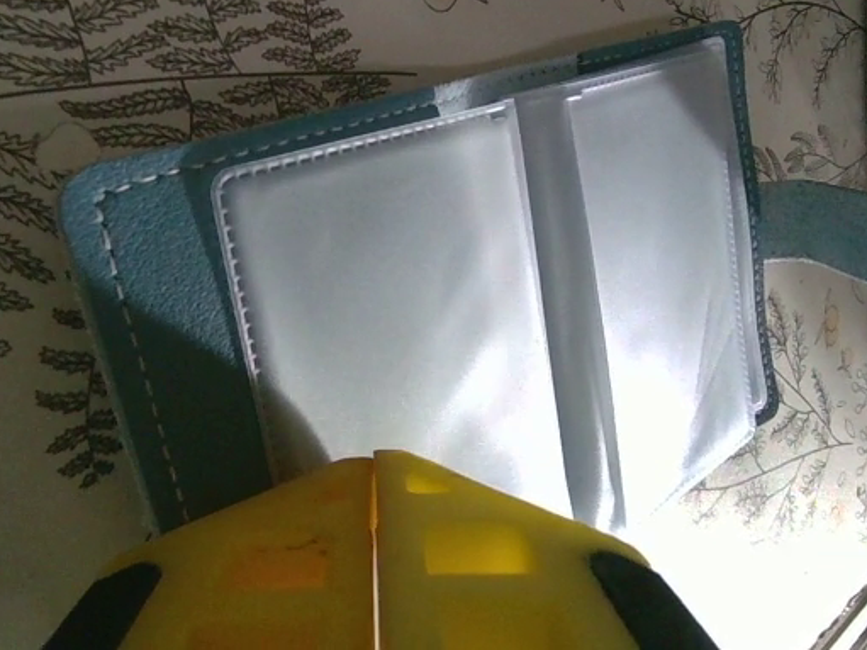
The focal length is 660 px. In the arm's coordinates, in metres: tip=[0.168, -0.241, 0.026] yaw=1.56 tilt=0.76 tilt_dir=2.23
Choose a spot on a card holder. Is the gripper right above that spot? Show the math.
Card holder: pixel (408, 294)
Spot straight below the gripper: (324, 461)
Error right in the picture ~ 0.012 m
Error up in the picture ~ 0.026 m
Picture right, in the arm's axes = (cos(yaw), sin(yaw)) = (cos(1.56), sin(1.56)) = (0.011, 1.000)
Picture up, in the arm's axes = (-sin(yaw), cos(yaw)) = (-1.000, 0.011)
Move = error right * picture right + error up * picture up = 0.012 * (0.011, 1.000) + 0.026 * (-1.000, 0.011) = (-0.026, 0.012) m
New position = tip + move = (0.168, -0.241) + (-0.026, 0.012) = (0.142, -0.229) m
Length of the move = sqrt((-0.026)**2 + 0.012**2) = 0.029 m
Lined up (within 0.02 m)? 0.029 >= 0.02, so no
